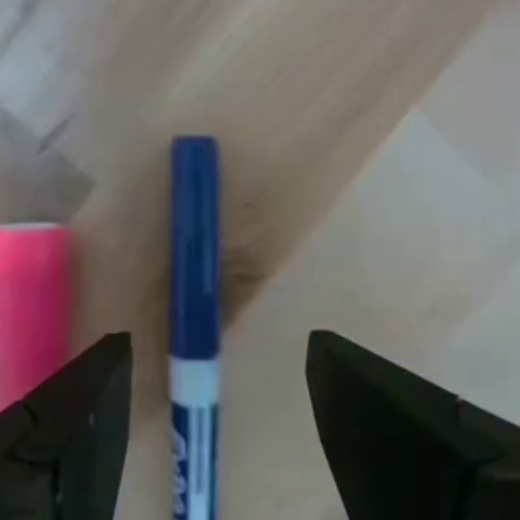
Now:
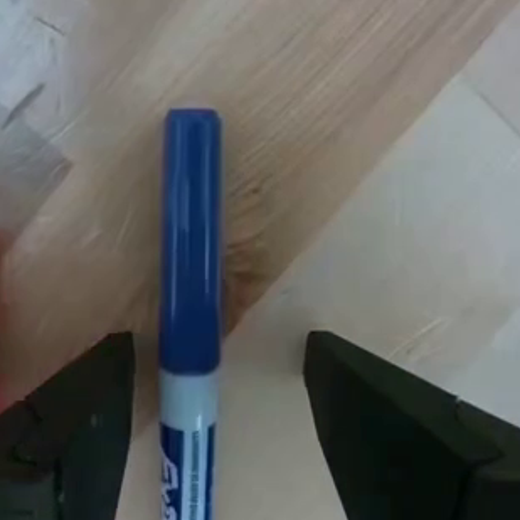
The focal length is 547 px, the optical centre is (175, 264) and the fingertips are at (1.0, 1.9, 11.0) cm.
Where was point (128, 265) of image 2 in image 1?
[142, 267]
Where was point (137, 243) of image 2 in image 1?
[150, 249]
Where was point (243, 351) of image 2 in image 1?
[243, 341]
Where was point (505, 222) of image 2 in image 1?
[457, 235]
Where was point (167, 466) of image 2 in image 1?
[177, 440]
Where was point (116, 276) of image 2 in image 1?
[133, 277]
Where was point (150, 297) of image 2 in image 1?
[161, 294]
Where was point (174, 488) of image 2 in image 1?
[183, 460]
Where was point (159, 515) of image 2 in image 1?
[169, 484]
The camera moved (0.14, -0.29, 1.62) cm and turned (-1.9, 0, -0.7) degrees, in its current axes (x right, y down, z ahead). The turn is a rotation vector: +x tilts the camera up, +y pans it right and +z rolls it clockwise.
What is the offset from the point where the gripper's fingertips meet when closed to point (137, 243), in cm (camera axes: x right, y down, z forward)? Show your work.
In image 1: (150, 249)
Lens distortion: small
With the camera's turn undone = (150, 249) rotated by (1.9, 0, 0.7) degrees = (150, 231)
Shift in x = 150 - 137 = 13 px
Pixels from centre = 150 - 175 = -25 px
Depth = (focal length * move right - pixels from centre * move ahead) / shift = (547 * 0.14 - (-25) * 1.62) / 13 = (76.58 - (-40.5)) / 13 = 117.08 / 13 = 9.0 cm
Right of the camera = (x - centre x) * depth / focal length = (137 - 175) * 9.0 / 547 = -0.6 cm
Down from the camera = (y - centre y) * depth / focal length = (243 - 264) * 9.0 / 547 = -0.3 cm
Offset = (right, down, depth) - fingertips = (-0.6, -0.3, 9.0) - (1.0, 1.9, 11.0) = (-1.6, -2.2, -2.0) cm
Is that point where the fingertips would close? no
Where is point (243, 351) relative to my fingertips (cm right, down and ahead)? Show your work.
In image 1: (243, 341)
Lens distortion: small
With the camera's turn undone = (243, 341) rotated by (1.9, 0, 0.7) degrees = (242, 323)
Shift in y = 323 - 351 = -28 px
Pixels from centre = 323 - 264 = 59 px
Depth = (focal length * move down - pixels from centre * move ahead) / shift = (547 * (-0.29) - 59 * 1.62) / (-28) = (-158.63 - 95.58) / (-28) = -254.21 / (-28) = 9.1 cm
Right of the camera = (x - centre x) * depth / focal length = (243 - 175) * 9.1 / 547 = 1.1 cm
Down from the camera = (y - centre y) * depth / focal length = (351 - 264) * 9.1 / 547 = 1.4 cm
Offset = (right, down, depth) - fingertips = (1.1, 1.4, 9.1) - (1.0, 1.9, 11.0) = (0.1, -0.5, -1.9) cm
Is that point where the fingertips would close? maybe
